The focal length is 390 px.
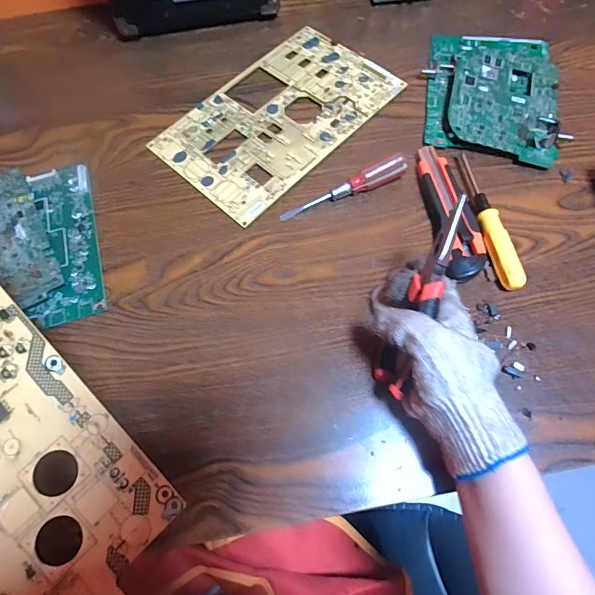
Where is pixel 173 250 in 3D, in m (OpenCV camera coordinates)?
(-0.128, -0.048, 0.399)

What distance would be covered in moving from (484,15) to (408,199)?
0.308 meters

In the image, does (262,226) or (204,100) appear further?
(204,100)

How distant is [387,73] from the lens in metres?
0.469

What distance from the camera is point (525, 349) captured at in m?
0.346

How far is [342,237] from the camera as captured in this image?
0.397 metres

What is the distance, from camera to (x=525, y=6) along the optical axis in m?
0.507

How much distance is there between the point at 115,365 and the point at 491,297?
1.171ft

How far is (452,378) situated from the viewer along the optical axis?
0.256 metres

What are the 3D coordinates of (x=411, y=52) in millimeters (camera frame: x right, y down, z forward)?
(144, -310, 493)

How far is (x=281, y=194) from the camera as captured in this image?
0.414m

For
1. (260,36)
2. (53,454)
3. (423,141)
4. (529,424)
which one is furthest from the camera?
(260,36)

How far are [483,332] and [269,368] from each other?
0.198 meters

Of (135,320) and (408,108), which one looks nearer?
(135,320)

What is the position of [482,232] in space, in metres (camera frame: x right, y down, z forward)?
(0.180, -0.063, 0.377)

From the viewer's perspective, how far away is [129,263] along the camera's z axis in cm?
39.3

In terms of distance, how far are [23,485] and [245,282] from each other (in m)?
0.228

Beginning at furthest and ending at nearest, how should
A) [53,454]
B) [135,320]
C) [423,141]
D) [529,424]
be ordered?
[423,141], [135,320], [529,424], [53,454]

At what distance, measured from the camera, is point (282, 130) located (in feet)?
1.458

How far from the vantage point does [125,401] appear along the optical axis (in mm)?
348

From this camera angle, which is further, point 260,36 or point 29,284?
point 260,36

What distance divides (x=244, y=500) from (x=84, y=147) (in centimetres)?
41.3

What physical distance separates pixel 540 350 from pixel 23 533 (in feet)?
1.303
